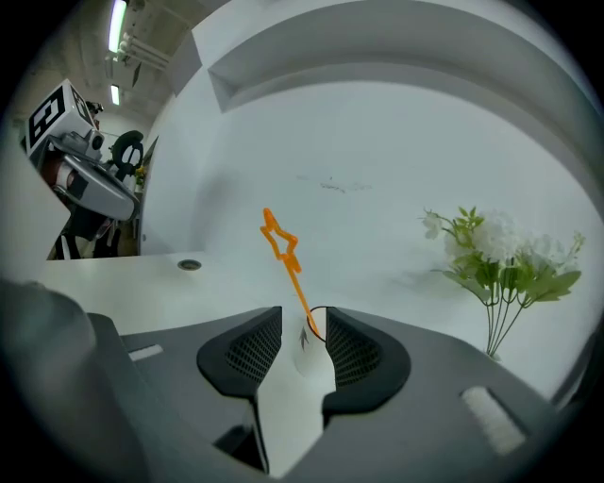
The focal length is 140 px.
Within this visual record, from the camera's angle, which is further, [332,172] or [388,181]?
[332,172]

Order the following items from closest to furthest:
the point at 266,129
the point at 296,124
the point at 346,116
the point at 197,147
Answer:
the point at 346,116 < the point at 296,124 < the point at 266,129 < the point at 197,147

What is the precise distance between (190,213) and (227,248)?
0.312 meters

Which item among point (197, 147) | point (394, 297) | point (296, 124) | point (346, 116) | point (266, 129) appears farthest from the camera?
point (197, 147)

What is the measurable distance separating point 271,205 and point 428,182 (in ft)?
1.027

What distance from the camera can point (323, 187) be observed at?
26.4 centimetres

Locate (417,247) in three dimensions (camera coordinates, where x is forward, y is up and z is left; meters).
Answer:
(0.193, -0.013, -0.183)

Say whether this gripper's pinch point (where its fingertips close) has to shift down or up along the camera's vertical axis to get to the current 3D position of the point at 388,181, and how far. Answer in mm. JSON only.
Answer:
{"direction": "up", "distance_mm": 152}

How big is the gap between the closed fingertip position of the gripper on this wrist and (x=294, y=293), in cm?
19.3

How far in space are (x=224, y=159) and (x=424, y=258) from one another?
1.961 feet

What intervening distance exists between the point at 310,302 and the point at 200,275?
0.282 metres

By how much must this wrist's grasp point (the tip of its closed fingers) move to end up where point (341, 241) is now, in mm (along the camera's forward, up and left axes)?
(142, 48, -74)

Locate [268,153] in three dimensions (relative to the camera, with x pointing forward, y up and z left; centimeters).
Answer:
(32.5, 21.9, 8.9)

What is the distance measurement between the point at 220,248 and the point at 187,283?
0.514 ft

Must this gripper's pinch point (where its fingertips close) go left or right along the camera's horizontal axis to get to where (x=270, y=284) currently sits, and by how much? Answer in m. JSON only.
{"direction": "left", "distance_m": 0.070}

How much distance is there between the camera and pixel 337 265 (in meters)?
0.251

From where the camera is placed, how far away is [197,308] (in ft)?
0.708

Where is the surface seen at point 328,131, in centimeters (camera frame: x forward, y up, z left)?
(25.6, 22.8, -5.3)

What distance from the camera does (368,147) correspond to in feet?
0.734

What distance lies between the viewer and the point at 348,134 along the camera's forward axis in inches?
9.39

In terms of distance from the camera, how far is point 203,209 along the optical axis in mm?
460

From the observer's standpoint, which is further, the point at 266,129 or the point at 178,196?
the point at 178,196

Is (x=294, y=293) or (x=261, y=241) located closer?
(x=294, y=293)

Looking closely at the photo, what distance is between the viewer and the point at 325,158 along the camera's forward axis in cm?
26.1

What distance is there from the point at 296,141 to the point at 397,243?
11.80 inches

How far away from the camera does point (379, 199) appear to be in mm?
220

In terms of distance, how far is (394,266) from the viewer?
209mm
